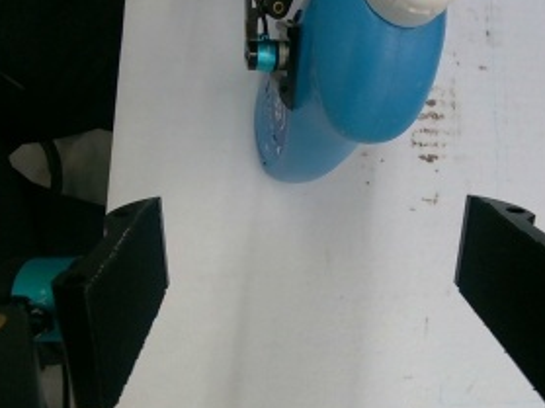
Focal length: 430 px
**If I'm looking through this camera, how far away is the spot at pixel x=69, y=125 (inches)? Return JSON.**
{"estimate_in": 16.6}

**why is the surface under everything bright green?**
it isn't green, the surface is white or very light grey with some brownish marks on it.

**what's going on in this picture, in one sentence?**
a gripper's black jaws are open over a scuffed white surface, with a rounded blue object with a whitish top and part of a black and teal mechanism near the top of the view.

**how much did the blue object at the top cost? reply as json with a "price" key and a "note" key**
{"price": null, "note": "can't tell the price from a photo"}

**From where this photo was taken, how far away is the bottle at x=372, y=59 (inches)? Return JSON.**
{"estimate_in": 5.9}

